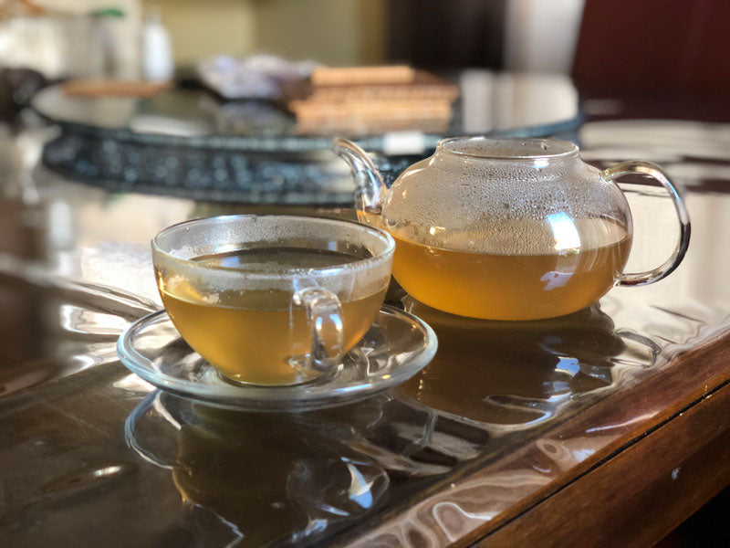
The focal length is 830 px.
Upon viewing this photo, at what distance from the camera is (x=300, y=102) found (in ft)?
3.79

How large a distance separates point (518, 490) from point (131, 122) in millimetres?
907

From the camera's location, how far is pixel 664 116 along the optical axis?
1426mm

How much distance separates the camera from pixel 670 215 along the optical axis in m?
0.68

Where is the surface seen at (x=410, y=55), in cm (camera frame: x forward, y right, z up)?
(355, 19, 93)

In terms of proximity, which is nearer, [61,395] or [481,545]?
[481,545]

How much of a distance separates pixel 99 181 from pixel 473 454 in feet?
2.48

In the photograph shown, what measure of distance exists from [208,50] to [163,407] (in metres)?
3.69

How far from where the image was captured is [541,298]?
1.37 feet

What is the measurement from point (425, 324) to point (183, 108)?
98 cm

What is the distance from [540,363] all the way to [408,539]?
15 centimetres

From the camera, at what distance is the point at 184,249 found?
0.37 m

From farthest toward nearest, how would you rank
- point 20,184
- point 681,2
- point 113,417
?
point 681,2, point 20,184, point 113,417

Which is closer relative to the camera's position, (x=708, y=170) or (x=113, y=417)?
(x=113, y=417)

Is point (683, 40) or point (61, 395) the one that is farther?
point (683, 40)

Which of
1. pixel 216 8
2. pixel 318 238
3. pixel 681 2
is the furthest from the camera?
pixel 216 8

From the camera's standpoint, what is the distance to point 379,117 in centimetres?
116

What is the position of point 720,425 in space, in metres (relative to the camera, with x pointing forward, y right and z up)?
(0.41, 0.18, -0.07)

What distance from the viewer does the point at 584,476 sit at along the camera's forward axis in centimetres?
32

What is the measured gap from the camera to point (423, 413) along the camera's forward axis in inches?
13.3

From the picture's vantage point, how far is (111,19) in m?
2.07

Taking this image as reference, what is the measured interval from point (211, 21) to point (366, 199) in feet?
11.6

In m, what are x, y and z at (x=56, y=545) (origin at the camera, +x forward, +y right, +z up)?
(0.25, -0.09, -0.08)
